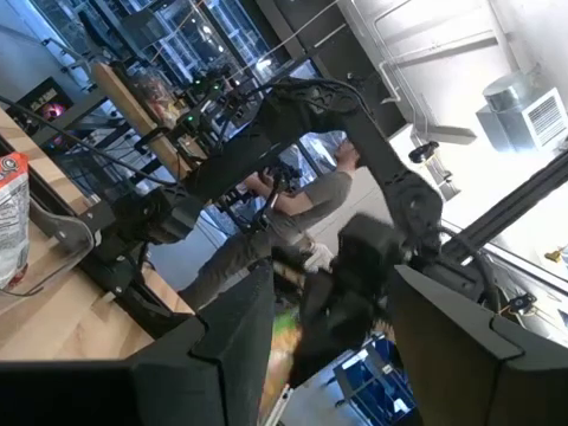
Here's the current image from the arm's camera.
> Any idea how far point (355, 318) is from point (504, 162) in mm? Tell me briefly.
Around 3908 mm, point to point.
> Any idea how far point (305, 286) is from point (288, 20) in mm? Tell me briefly.
Around 4825 mm, point to point.
> Any idea how far point (304, 269) is from point (408, 230) in mm? Tell me briefly.
Around 129 mm, point to point.
> Depth difference? point (288, 20) vs. point (380, 299). Measure in mm. Tell me briefly.
By about 4217 mm.
